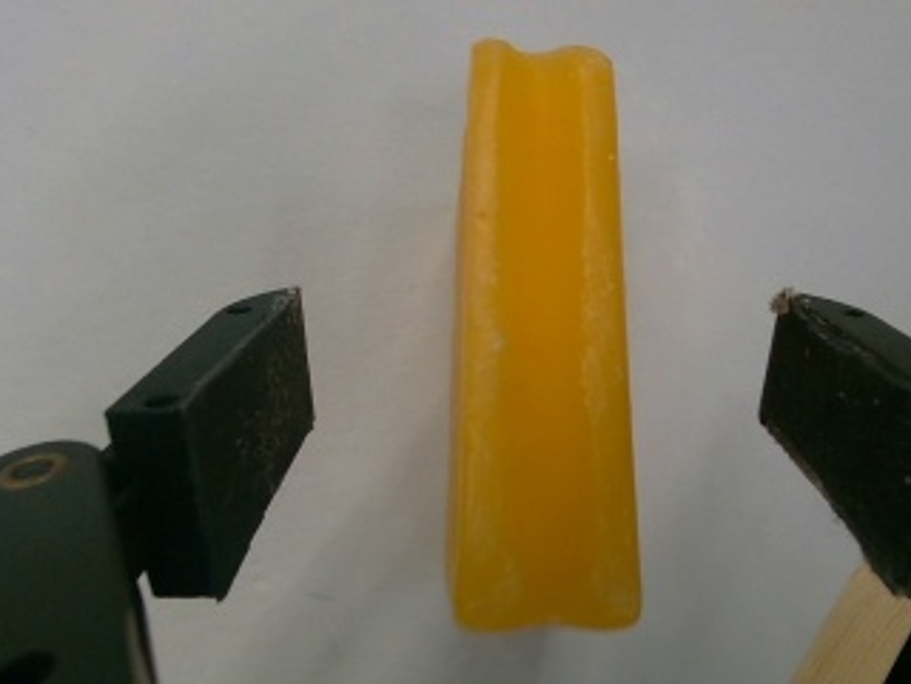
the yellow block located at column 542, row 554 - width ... 2.9 cm.
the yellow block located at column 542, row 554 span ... 10.4 cm.
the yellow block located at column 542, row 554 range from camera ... 9.9 cm.
